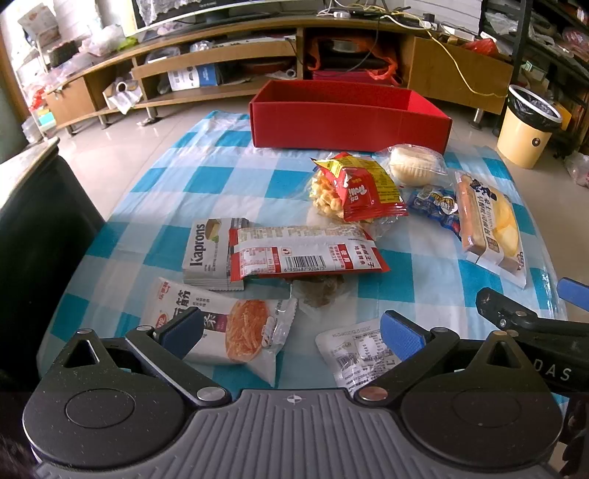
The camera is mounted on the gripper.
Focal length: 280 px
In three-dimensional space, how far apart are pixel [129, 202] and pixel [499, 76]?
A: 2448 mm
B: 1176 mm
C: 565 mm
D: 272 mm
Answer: B
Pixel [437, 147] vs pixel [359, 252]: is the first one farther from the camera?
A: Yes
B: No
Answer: A
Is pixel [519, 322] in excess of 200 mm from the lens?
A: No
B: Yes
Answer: A
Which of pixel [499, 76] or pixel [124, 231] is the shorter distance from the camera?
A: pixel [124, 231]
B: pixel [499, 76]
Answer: A
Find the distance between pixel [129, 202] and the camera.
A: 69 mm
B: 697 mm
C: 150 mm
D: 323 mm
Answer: D
